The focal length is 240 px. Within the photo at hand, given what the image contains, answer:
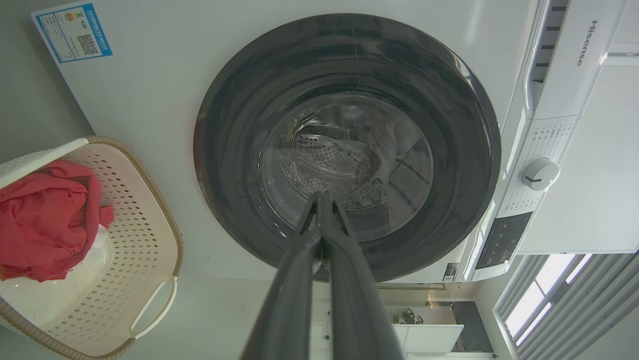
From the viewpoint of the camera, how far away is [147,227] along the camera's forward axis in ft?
1.479

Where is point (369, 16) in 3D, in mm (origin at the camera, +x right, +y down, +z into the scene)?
(56, -202, 272)

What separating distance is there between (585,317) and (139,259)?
2776 millimetres

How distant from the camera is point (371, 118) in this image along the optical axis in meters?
0.378

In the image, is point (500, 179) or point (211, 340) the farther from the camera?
point (211, 340)

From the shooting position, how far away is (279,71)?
318 mm

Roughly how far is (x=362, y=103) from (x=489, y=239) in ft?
1.290

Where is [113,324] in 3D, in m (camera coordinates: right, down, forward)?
(-0.338, 0.215, 0.381)

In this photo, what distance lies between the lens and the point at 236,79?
1.047 feet

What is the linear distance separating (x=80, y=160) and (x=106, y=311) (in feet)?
0.841

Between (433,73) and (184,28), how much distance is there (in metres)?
0.330

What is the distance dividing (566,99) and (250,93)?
45.2 centimetres

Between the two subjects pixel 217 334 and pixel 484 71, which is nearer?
pixel 484 71

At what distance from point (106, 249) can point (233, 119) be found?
37.4 centimetres

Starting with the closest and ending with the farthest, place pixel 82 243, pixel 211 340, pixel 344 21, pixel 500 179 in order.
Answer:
pixel 344 21, pixel 82 243, pixel 500 179, pixel 211 340

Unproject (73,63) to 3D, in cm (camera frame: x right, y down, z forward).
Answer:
(-38.0, -20.0, 35.1)

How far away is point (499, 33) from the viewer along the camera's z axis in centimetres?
28.8

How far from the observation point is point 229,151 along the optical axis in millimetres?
383

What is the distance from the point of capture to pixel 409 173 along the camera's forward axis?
412 mm

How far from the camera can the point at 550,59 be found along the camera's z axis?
30.3cm

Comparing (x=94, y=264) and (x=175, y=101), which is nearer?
(x=175, y=101)

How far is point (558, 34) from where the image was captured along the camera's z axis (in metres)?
0.283

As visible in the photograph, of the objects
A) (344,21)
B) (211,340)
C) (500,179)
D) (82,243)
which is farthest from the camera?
(211,340)
